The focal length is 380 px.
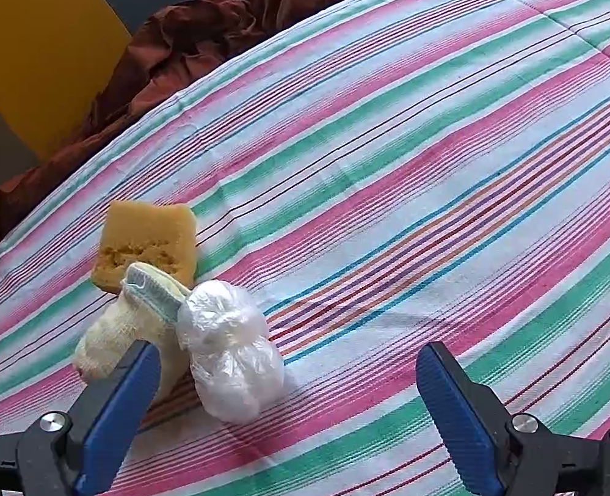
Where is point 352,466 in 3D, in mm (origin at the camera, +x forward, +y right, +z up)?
(148, 22, -98)

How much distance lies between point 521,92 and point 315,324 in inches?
8.12

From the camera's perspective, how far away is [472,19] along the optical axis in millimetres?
263

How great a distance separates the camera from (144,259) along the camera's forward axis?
0.701 ft

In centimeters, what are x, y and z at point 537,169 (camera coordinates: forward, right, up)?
(18.5, 13.6, 4.5)

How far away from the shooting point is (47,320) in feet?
0.84

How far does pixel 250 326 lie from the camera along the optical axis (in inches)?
6.60

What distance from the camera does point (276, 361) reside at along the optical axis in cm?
16.3

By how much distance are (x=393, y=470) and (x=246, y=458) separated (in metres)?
0.07

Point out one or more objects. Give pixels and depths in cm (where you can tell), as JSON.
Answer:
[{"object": "rolled white sock", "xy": [124, 333]}, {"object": "yellow sponge", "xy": [146, 245], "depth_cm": 21.6}, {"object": "crumpled clear plastic bag", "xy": [231, 352]}]

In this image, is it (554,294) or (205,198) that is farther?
(205,198)

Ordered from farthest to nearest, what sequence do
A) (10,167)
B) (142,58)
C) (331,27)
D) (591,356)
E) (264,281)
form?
(10,167) → (142,58) → (331,27) → (264,281) → (591,356)

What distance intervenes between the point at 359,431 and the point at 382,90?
223 mm

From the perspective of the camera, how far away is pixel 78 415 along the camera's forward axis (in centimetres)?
7.0

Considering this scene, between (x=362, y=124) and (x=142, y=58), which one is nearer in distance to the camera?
(x=362, y=124)

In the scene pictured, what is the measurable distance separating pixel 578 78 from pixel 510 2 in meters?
0.12

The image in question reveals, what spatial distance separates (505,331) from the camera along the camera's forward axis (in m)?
0.15

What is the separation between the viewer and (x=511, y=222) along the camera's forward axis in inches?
6.99
